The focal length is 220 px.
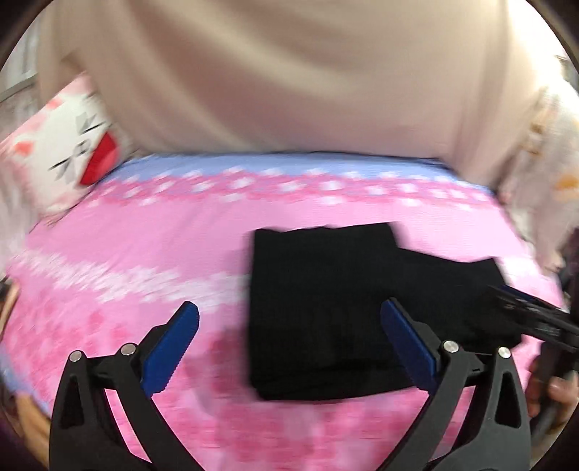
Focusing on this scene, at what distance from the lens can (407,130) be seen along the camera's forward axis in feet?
1.38

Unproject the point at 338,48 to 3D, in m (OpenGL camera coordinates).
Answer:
(0.090, 0.341, -0.293)

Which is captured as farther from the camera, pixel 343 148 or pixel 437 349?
pixel 343 148

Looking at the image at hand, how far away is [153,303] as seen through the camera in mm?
240

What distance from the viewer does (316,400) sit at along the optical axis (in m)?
0.17

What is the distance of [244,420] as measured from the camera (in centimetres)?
15.3

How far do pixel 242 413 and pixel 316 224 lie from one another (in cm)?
29.2

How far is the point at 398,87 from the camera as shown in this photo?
337mm

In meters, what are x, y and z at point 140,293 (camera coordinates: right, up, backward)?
(-0.202, -0.080, -0.247)

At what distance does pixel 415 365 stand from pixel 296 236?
0.822ft

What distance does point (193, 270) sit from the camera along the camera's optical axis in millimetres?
283

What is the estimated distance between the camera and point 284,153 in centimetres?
54.5

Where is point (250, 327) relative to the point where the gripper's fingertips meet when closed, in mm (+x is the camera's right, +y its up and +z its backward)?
(-41, -65, -93)

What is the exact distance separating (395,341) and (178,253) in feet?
1.00

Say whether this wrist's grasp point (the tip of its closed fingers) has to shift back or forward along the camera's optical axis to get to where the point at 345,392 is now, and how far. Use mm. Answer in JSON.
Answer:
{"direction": "forward", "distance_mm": 39}

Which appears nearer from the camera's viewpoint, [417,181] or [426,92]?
[426,92]

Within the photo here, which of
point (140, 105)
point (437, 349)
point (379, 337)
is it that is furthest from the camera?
point (140, 105)

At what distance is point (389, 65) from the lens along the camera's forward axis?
30.5cm

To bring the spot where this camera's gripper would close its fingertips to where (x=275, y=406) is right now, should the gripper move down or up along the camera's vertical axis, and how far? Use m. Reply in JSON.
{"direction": "down", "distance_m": 0.130}

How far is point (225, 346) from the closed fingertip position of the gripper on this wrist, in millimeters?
137

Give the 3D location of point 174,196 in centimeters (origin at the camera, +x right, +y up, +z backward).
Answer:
(-23.6, 7.9, -41.1)

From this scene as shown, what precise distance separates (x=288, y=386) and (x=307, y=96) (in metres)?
0.45

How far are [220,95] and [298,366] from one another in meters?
0.48

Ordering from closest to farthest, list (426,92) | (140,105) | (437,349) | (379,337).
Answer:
(437,349), (379,337), (426,92), (140,105)

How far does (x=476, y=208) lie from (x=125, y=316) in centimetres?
76.2

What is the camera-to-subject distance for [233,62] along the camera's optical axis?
12.44 inches
